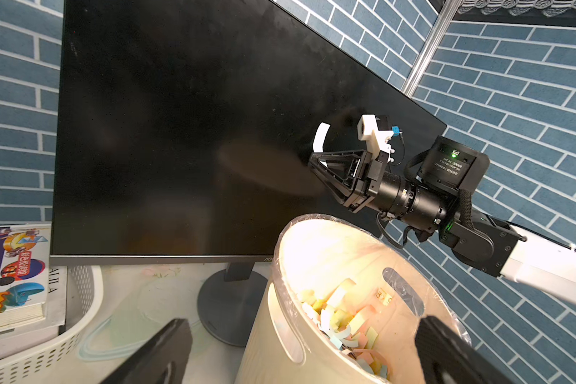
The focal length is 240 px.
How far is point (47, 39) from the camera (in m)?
0.41
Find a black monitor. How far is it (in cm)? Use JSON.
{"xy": [202, 84], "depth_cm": 27.8}
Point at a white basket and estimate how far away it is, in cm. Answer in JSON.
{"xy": [43, 354], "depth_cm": 32.7}
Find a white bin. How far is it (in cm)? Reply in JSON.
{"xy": [326, 252], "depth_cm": 42.6}
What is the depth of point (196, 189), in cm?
33.9
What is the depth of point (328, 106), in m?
0.37
